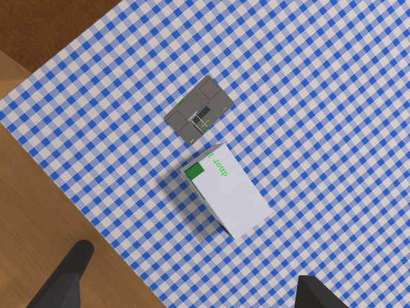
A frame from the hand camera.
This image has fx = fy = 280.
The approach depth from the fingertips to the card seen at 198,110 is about 292 millimeters.
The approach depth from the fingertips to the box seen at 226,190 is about 224 millimeters.
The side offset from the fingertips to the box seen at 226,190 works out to 64 millimeters to the right.
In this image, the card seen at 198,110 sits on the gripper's right.
